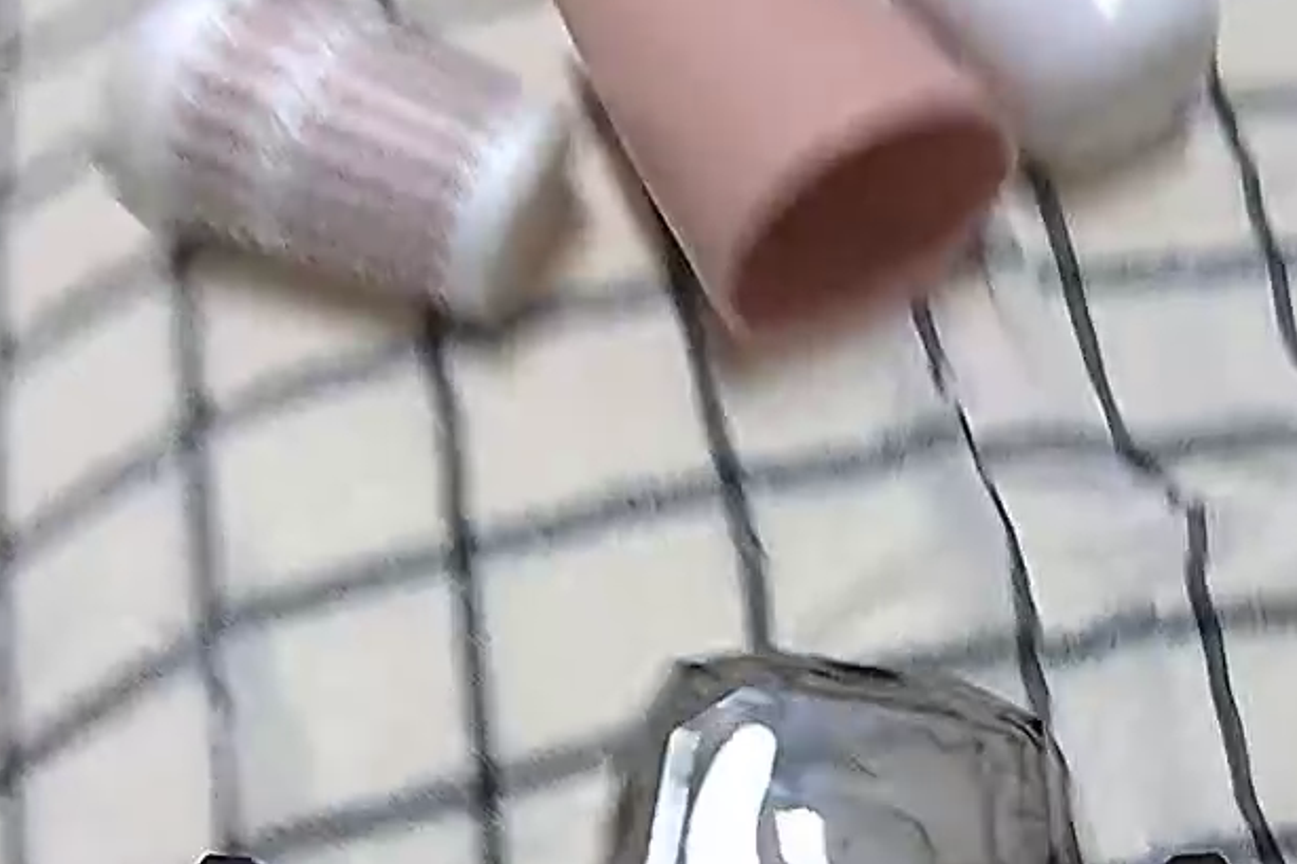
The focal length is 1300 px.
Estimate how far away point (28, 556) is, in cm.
27.8
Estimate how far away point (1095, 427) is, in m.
0.291
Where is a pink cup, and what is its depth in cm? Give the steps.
Position in the image: (894, 170)
Opposite edges: (637, 166), (904, 16)
Size in pixels = √((904 - 637)² + (166 - 16)²) = 306 px
Physical size ≈ 6.4 cm
Depth = focal length × physical size / size in pixels = 1300 × 6.4 / 306 = 27.2 cm
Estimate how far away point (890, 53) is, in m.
0.244
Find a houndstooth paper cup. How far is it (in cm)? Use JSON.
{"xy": [273, 113], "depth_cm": 25.1}
